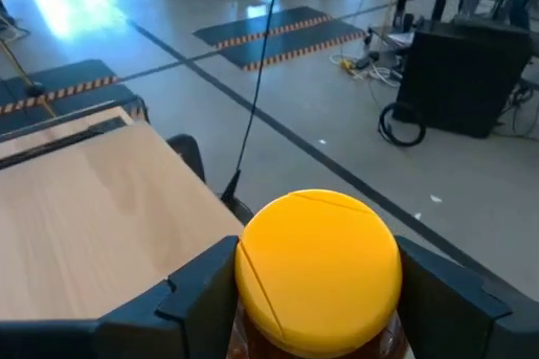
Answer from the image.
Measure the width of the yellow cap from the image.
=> Roughly 0.043m.
